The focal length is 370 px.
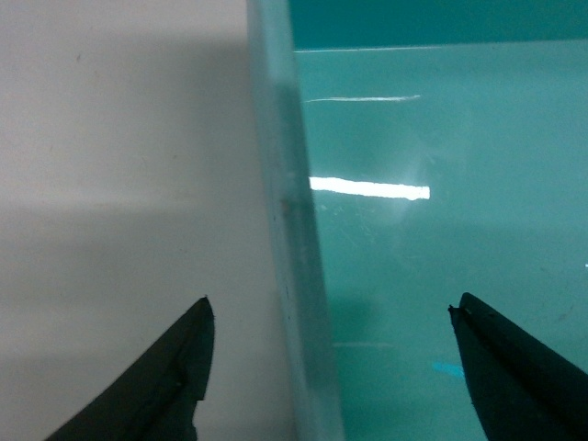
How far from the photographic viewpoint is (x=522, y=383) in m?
0.076

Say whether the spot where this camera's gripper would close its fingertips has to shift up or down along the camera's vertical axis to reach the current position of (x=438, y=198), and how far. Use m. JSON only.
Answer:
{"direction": "up", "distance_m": 0.035}

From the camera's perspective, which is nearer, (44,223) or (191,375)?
(191,375)

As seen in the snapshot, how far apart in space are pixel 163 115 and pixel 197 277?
0.067m

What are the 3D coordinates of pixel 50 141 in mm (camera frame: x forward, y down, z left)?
(143, -34, 97)

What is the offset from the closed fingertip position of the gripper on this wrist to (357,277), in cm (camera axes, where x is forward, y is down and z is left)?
(4.4, -0.4, -1.3)

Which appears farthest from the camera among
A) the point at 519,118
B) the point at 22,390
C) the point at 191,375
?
the point at 519,118

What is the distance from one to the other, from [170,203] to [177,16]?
0.254 ft

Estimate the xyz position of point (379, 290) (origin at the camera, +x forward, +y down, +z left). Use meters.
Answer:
(0.146, 0.024, -0.030)

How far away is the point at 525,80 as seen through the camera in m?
0.161

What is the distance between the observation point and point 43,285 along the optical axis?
136 mm

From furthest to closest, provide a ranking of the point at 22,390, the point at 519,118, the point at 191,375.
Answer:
the point at 519,118
the point at 22,390
the point at 191,375

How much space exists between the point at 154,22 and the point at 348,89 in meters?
0.084

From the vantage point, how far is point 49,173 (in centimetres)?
14.2

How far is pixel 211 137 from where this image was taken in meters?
0.151

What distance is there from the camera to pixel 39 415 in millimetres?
127

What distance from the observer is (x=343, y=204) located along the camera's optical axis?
144 millimetres

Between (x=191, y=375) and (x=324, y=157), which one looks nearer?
(x=191, y=375)

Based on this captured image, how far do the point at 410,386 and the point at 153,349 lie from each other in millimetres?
108

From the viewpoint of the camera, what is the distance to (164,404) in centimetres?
7.3

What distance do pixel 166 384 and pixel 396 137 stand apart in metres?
0.120

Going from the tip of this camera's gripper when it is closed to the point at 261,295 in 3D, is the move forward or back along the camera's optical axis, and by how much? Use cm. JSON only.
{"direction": "forward", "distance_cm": 4.5}

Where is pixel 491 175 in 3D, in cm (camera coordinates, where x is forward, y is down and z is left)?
(15.8, -2.3, -8.0)

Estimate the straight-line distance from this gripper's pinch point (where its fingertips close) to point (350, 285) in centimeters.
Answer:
4.4

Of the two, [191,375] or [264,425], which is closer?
[191,375]

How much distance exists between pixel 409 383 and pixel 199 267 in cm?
9.4

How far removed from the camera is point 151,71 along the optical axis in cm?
15.1
